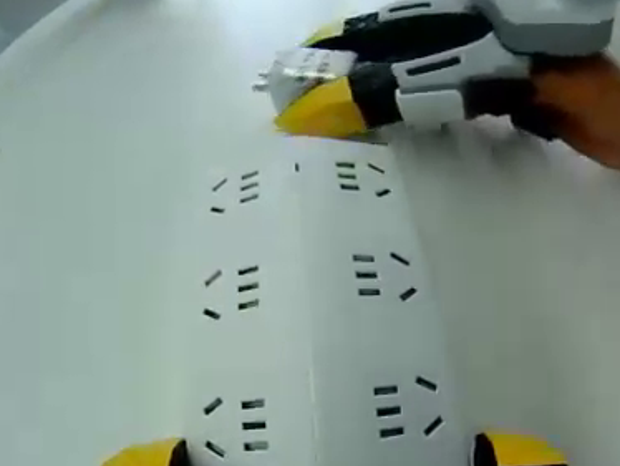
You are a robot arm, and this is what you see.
Check: the surface at <42, 209> nearer than 10 cm to camera?
=> No
Estimate the camera's range to the surface at <284, 329>.
=> Approximately 10.3 cm
Which is nearer to the camera, would you say: the white desk @ <27, 279> or the power strip @ <309, 362>?
=> The power strip
Given the surface at <110, 37> and the surface at <362, 148>, return the one closer to the camera.
=> The surface at <362, 148>
How far from the camera would you say the surface at <576, 432> is?
=> Approximately 9.8 cm
Depth-wise, the surface at <385, 427> or the surface at <362, 276>: which comes first?
=> The surface at <385, 427>
Estimate the real-world distance between the power strip @ <309, 362> and the white desk @ <27, 279>.
=> Approximately 17.9 cm
